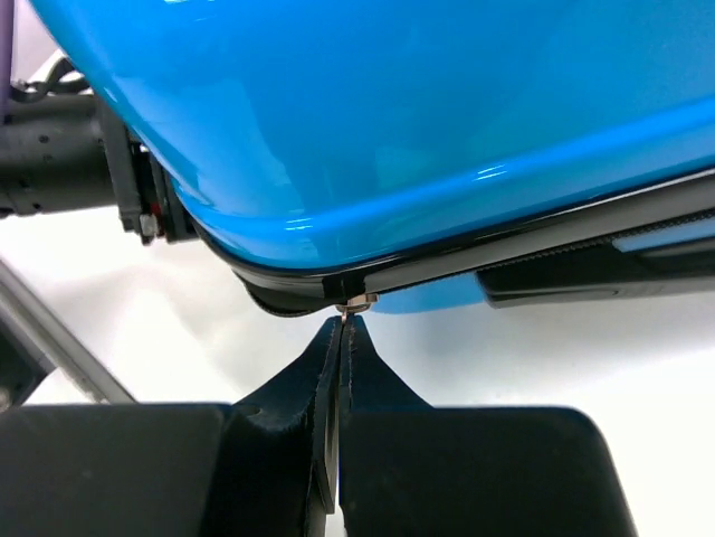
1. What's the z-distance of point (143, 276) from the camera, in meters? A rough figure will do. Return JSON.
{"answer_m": 0.32}
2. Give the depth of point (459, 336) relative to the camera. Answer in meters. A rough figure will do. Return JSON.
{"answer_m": 0.24}
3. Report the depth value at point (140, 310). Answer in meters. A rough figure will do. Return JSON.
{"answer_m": 0.31}
